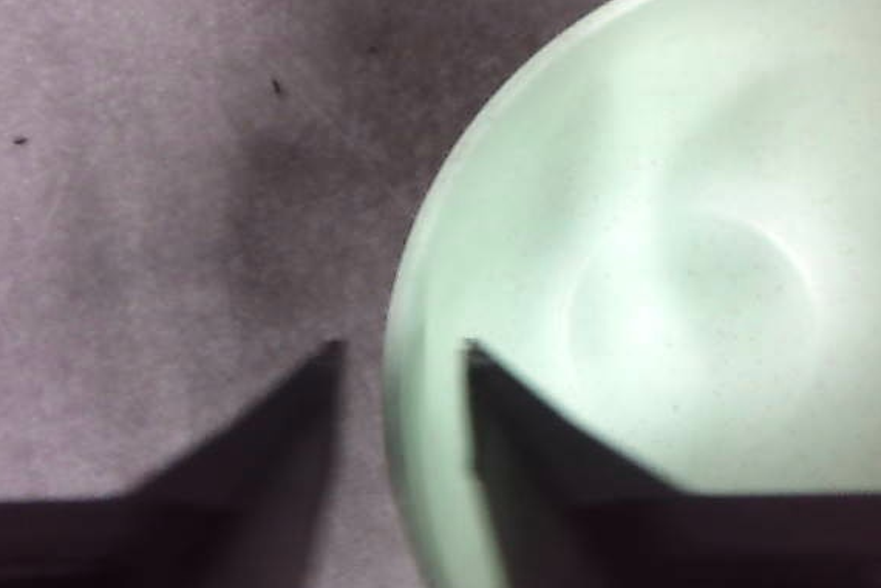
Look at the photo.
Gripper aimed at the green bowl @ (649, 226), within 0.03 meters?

no

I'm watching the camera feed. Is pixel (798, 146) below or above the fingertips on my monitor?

above

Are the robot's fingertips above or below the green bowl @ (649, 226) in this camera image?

below

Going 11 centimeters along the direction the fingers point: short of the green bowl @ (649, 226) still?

no

